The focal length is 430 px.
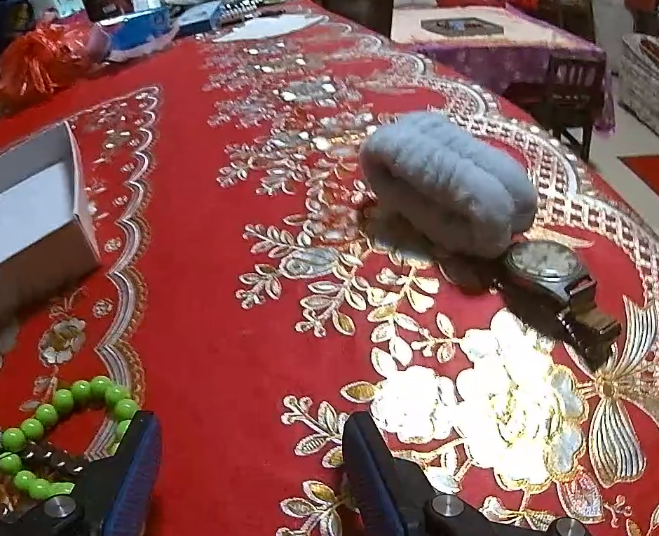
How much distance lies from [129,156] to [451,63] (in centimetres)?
160.2

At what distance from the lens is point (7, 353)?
0.172 m

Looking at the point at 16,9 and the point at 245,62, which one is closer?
the point at 245,62

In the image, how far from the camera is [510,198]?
0.168 metres

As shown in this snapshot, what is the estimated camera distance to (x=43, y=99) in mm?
570

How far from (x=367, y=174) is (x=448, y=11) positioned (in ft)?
7.780

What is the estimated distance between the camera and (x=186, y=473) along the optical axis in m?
0.126

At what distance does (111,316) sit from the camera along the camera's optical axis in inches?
7.25

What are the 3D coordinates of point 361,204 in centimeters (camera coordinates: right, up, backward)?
(1.7, 3.3, -22.5)

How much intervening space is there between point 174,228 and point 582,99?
1.727m

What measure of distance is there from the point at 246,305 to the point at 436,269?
8.4 cm

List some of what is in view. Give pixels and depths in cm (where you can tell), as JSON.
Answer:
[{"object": "green beads", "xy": [66, 433], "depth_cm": 13.8}, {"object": "tray", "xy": [73, 184]}, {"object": "watch", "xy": [545, 271], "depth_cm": 16.0}]

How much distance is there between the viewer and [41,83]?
55.9 centimetres

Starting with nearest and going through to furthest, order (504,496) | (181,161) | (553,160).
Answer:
1. (504,496)
2. (553,160)
3. (181,161)

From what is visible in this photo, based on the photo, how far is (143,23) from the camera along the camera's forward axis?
0.601 m

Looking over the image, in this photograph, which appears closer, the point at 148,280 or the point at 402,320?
the point at 402,320

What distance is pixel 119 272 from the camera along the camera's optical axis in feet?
0.678

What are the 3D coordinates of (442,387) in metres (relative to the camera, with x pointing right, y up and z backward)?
(0.040, -0.040, -0.144)
